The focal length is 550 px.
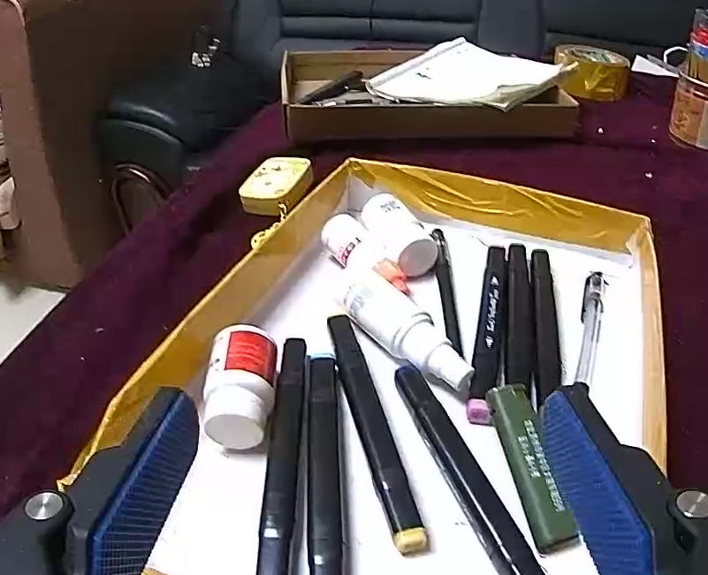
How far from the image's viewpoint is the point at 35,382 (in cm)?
27.6

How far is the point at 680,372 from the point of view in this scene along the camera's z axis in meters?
0.278

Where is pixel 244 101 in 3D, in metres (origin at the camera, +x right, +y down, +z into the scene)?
(-0.324, -0.542, 1.511)

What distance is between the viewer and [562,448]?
0.342 ft

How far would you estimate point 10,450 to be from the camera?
23.8cm

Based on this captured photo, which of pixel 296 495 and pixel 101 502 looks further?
pixel 296 495

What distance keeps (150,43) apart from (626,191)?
144.4 cm

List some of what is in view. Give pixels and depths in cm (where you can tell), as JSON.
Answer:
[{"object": "tape roll", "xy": [591, 71], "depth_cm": 61.5}, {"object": "green lighter", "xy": [534, 469]}, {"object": "yellow tape measure", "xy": [275, 186], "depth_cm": 42.0}, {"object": "clear pen", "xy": [587, 323]}]

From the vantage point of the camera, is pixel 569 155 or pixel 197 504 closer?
pixel 197 504

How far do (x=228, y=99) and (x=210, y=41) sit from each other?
0.310 meters

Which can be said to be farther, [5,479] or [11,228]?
[11,228]

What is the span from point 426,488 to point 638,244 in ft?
0.747

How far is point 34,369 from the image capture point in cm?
28.3

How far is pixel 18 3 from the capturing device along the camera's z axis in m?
0.932

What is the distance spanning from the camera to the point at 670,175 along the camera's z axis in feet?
1.529

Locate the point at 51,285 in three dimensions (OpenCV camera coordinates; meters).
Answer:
(-0.922, 0.008, 1.485)

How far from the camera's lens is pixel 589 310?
31.1 cm

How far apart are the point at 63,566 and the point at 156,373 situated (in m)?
0.183
